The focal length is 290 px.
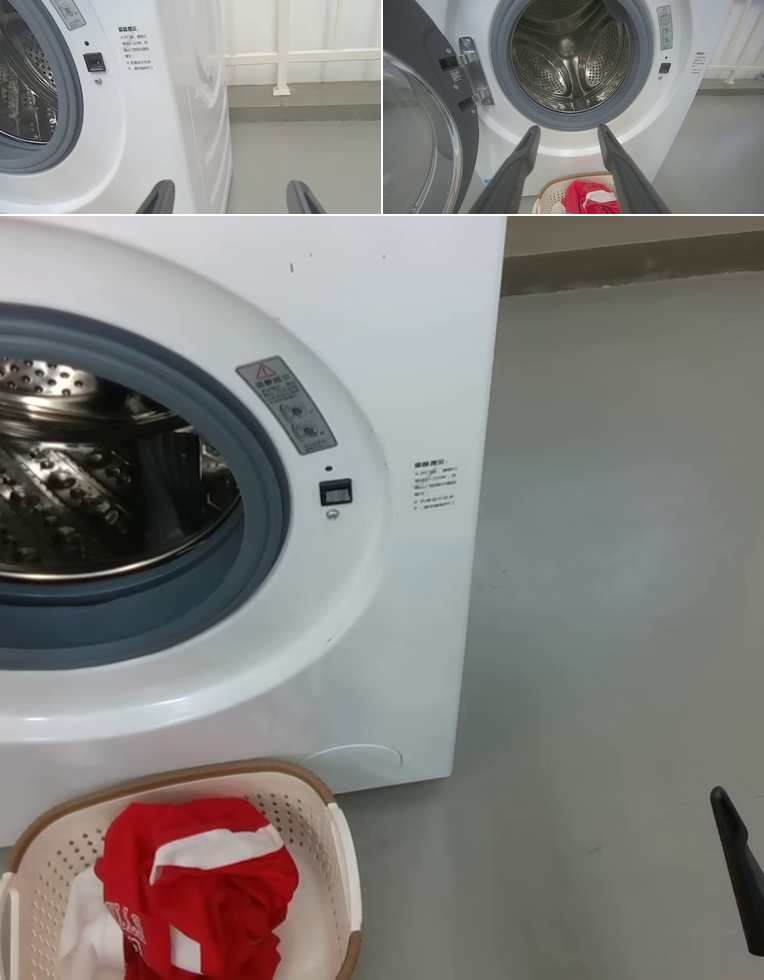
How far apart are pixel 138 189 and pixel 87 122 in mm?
119

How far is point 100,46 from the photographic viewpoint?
36.6 centimetres

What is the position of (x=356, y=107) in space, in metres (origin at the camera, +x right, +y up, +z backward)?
(0.661, 0.005, -1.093)

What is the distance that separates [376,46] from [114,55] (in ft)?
3.898

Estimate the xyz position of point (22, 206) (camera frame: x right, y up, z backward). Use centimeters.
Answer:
(-30.3, -17.8, -51.2)

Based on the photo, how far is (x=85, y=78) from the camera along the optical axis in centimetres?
38.9

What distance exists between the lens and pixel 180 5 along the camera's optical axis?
1.253 feet

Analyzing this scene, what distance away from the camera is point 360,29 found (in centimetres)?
115.1

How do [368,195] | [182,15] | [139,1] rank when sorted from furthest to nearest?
1. [368,195]
2. [182,15]
3. [139,1]

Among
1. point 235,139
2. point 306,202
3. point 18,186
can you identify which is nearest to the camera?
point 306,202

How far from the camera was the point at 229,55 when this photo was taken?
1.321m

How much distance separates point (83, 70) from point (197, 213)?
0.255 m

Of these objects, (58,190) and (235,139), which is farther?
(235,139)

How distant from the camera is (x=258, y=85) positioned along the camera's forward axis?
1392 mm

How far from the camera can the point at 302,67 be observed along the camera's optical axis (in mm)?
1334

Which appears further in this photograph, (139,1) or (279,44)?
(279,44)

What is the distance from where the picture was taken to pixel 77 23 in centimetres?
36.1

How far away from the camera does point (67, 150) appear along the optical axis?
1.456ft

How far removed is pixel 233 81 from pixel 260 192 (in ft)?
2.281

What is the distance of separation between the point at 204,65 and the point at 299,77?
98.0 centimetres

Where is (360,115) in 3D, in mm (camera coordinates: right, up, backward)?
(684, -25, -1096)

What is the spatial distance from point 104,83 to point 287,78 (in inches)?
41.30

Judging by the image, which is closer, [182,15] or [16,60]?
[182,15]
